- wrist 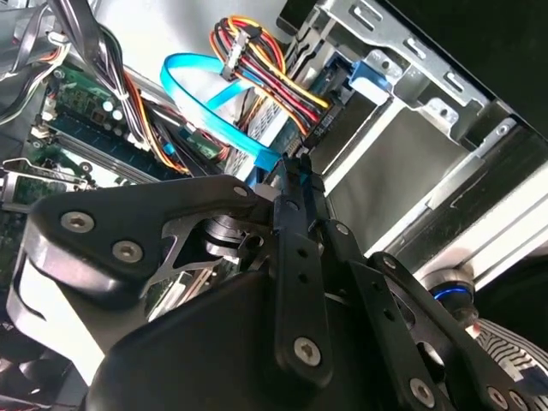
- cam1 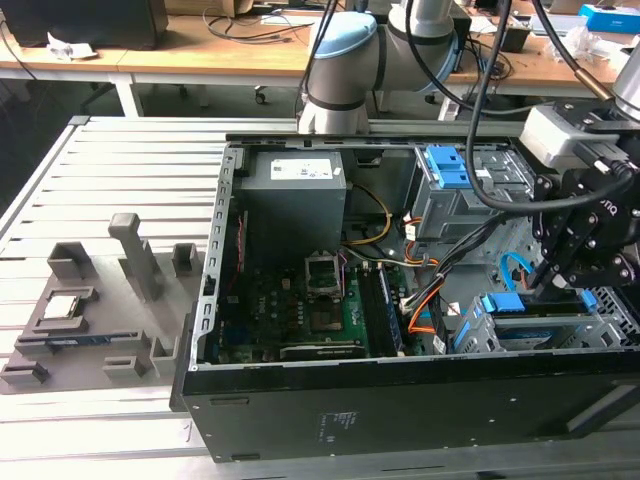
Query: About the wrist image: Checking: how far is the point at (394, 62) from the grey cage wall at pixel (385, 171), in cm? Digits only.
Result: 11.5
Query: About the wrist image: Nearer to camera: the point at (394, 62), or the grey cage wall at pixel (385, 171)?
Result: point at (394, 62)
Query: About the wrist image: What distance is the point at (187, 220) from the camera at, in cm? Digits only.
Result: 9.3
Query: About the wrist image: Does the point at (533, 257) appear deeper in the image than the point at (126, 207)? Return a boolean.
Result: True
